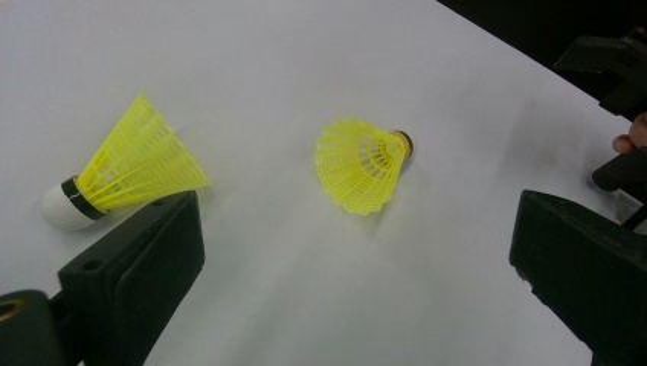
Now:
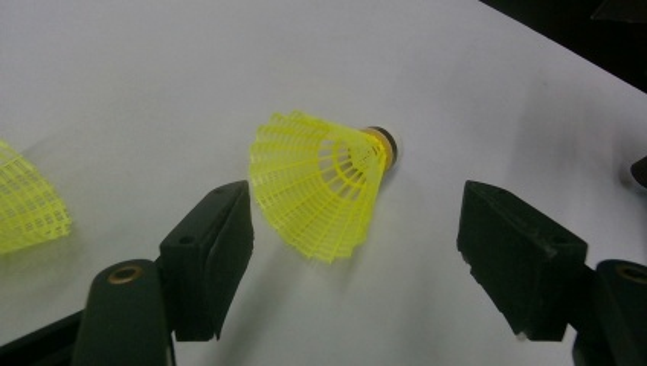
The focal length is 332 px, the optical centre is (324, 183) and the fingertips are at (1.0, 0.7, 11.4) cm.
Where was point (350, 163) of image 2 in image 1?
[379, 155]
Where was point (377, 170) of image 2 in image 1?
[398, 161]
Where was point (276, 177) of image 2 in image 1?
[331, 160]
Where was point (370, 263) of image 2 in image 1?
[391, 221]
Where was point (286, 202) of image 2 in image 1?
[336, 177]
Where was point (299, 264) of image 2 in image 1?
[344, 217]
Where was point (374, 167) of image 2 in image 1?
[396, 158]
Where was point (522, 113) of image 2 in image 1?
[514, 127]
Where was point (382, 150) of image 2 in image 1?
[402, 147]
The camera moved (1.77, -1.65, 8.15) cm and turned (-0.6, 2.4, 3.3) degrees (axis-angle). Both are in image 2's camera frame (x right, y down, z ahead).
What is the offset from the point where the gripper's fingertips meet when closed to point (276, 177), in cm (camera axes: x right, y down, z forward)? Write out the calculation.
Match in image 1: (331, 160)
Lens distortion: small
Corrected for the turn = (331, 160) rotated by (0.6, -2.4, -3.3) degrees = (316, 157)
Shift in x = 316 - 276 = 40 px
Pixels from centre = 316 - 324 = -8 px
Depth = (focal length · move right - pixels from centre · move ahead) / shift = (332 · 1.77 - (-8) · 8.15) / 40 = (587.64 - (-65.2)) / 40 = 652.84 / 40 = 16.3 cm
Right of the camera = (x - centre x) · depth / focal length = (276 - 324) · 16.3 / 332 = -2.4 cm
Down from the camera = (y - centre y) · depth / focal length = (177 - 183) · 16.3 / 332 = -0.3 cm
Offset = (right, down, depth) - fingertips = (-2.4, -0.3, 16.3) - (1.0, 0.7, 11.4) = (-3.4, -1.0, 4.9) cm
If I closed now, would that point be between the fingertips? no
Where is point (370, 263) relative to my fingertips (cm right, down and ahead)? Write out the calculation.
Match in image 1: (391, 221)
Lens distortion: small
Corrected for the turn = (391, 221) rotated by (0.6, -2.4, -3.3) degrees = (379, 214)
Shift in y = 214 - 263 = -49 px
Pixels from centre = 214 - 183 = 31 px
Depth = (focal length · move down - pixels from centre · move ahead) / shift = (332 · (-1.65) - 31 · 8.15) / (-49) = (-547.8 - 252.65) / (-49) = -800.45 / (-49) = 16.3 cm
Right of the camera = (x - centre x) · depth / focal length = (370 - 324) · 16.3 / 332 = 2.3 cm
Down from the camera = (y - centre y) · depth / focal length = (263 - 183) · 16.3 / 332 = 3.9 cm
Offset = (right, down, depth) - fingertips = (2.3, 3.9, 16.3) - (1.0, 0.7, 11.4) = (1.3, 3.2, 4.9) cm
If I closed now, would that point be between the fingertips? no
